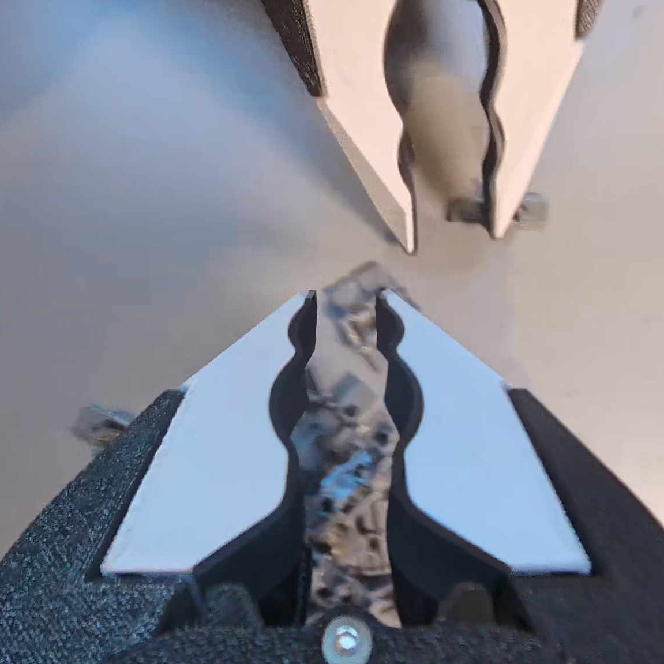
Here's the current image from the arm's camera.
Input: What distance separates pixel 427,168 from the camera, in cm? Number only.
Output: 18.7
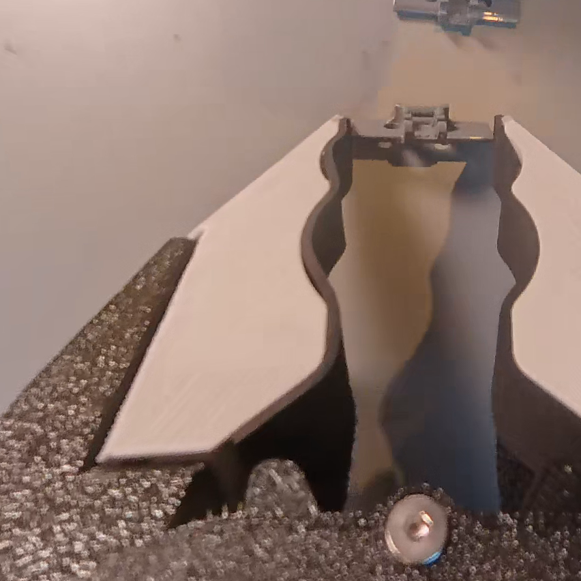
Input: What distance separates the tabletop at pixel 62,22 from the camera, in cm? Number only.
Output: 16.2
